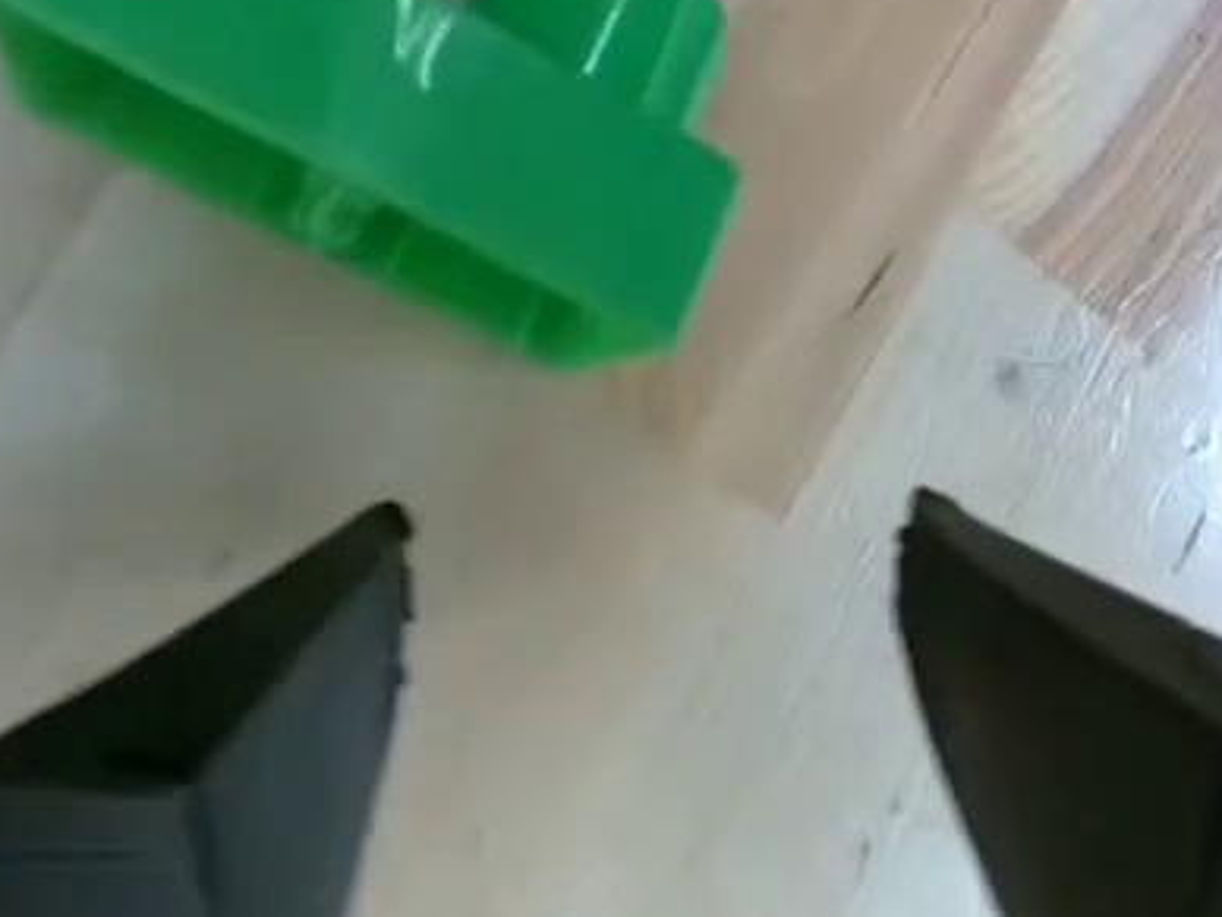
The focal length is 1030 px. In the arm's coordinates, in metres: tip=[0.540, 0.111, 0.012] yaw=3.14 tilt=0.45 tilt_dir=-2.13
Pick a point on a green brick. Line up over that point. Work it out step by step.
Green brick: at (360, 80)
Where the gripper would land: (625, 539)
Offset right in the picture ~ -0.033 m
Offset up in the picture ~ 0.041 m
Picture right, in the arm's axes = (cos(yaw), sin(yaw)) = (cos(3.14), sin(3.14)) = (-1.000, 0.002)
Picture up, in the arm's axes = (-sin(yaw), cos(yaw)) = (-0.002, -1.000)
Move = offset right * picture right + offset up * picture up = -0.033 * (-1.000, 0.002) + 0.041 * (-0.002, -1.000) = (0.033, -0.041) m
Target = tip + move = (0.540, 0.111) + (0.033, -0.041) = (0.573, 0.070) m
Length of the move = sqrt(0.033**2 + (-0.041)**2) = 0.053 m
Lined up to begin with (within 0.02 m)? 0.053 >= 0.02, so no
